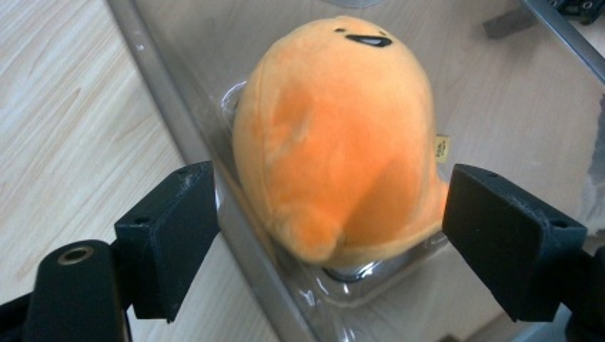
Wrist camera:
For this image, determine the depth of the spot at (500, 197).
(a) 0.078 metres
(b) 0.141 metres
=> a
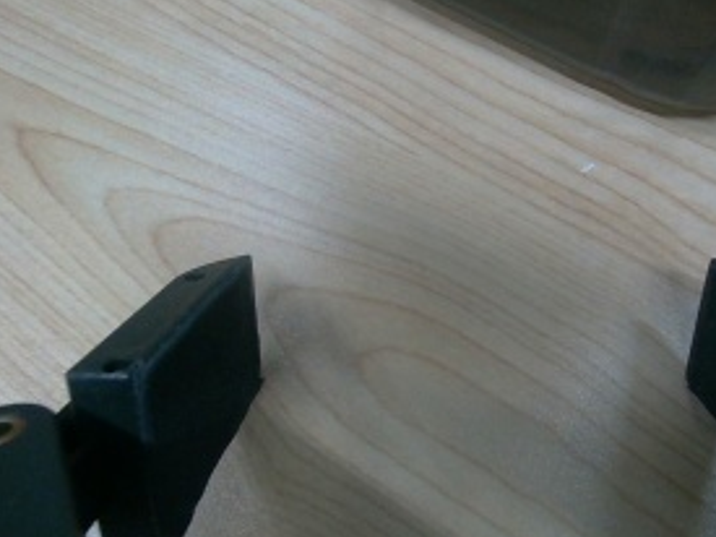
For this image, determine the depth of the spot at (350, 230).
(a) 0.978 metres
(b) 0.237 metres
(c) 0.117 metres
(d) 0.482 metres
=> c
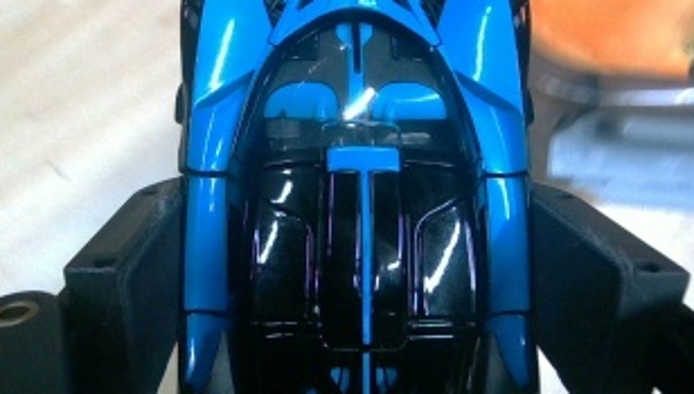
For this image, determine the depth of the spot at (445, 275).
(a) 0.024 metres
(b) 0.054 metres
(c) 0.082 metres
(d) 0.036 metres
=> c
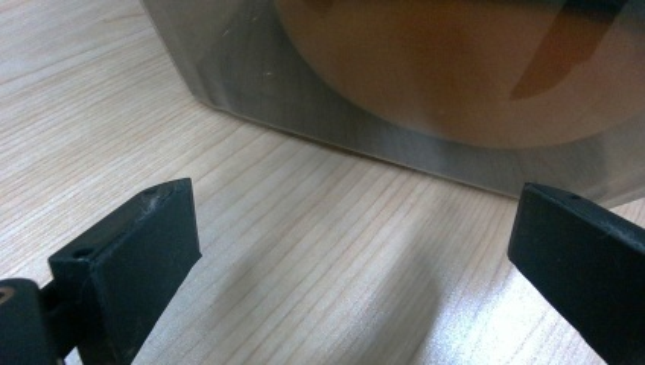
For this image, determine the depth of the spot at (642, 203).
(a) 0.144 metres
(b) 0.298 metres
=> a
